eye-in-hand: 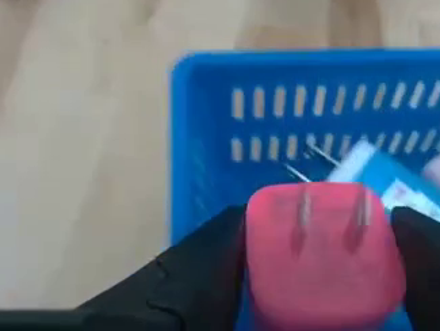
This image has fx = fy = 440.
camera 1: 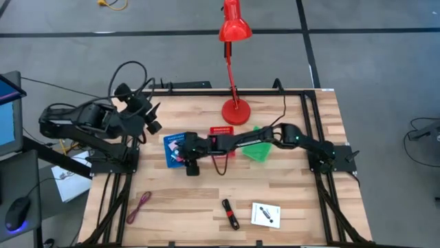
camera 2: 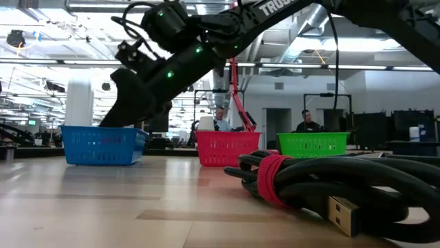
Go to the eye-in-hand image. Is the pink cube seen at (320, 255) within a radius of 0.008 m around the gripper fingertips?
No
